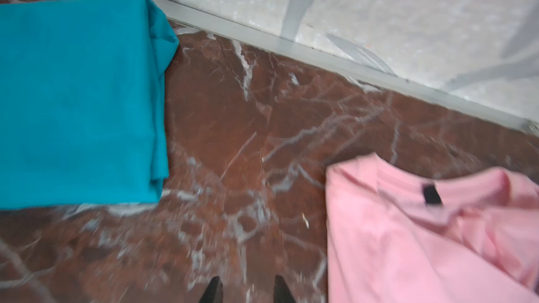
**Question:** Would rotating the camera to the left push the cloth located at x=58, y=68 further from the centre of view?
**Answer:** no

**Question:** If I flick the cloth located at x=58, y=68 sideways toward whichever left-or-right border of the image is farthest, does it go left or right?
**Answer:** right

